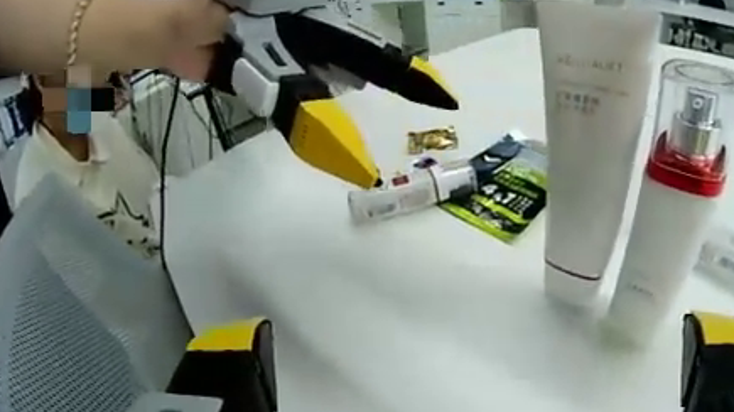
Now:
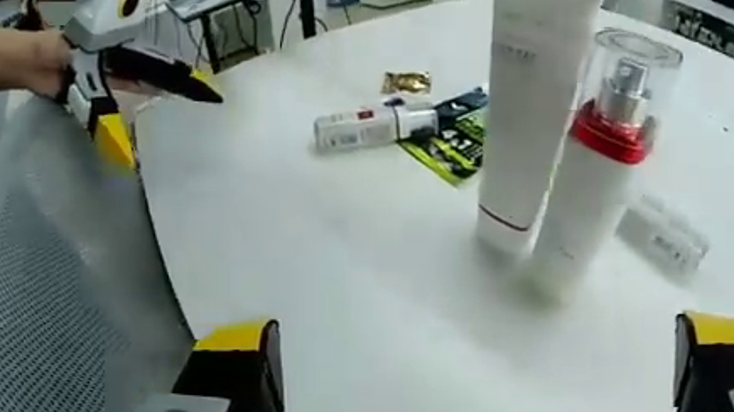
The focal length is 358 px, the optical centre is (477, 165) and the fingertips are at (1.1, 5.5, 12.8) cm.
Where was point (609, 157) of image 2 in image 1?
[688, 193]
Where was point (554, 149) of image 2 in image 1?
[624, 191]
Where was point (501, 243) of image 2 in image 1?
[573, 296]
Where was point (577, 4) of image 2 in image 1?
[633, 40]
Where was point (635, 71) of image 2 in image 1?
[704, 101]
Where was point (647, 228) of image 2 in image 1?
[712, 251]
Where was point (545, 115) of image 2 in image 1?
[612, 158]
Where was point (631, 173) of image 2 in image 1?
[712, 205]
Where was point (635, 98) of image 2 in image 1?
[706, 129]
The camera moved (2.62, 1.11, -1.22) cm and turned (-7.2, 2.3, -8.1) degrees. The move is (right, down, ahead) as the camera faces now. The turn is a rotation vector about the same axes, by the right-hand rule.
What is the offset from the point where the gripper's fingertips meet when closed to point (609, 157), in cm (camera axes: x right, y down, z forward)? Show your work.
Match in image 1: (688, 193)
Lens distortion: too large to triangulate
Estimated depth ≈ 14.9 cm
Right of the camera ≈ 5.8 cm
Down from the camera ≈ -0.3 cm
From the fingertips = (right, down, depth) - fingertips = (5.8, -0.3, 14.9) - (1.1, 5.5, 12.8) = (4.7, -5.8, 2.1) cm
Between the fingers? no
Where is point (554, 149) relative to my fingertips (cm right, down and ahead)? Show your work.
Match in image 1: (624, 191)
Lens distortion: too large to triangulate
Estimated depth ≈ 19.4 cm
Right of the camera = (x - centre x) · depth / focal length = (554 - 477) · 19.4 / 358 = 4.2 cm
Down from the camera = (y - centre y) · depth / focal length = (149 - 165) · 19.4 / 358 = -0.9 cm
From the fingertips = (right, down, depth) - fingertips = (4.2, -0.9, 19.4) - (1.1, 5.5, 12.8) = (3.1, -6.4, 6.6) cm
Between the fingers? no
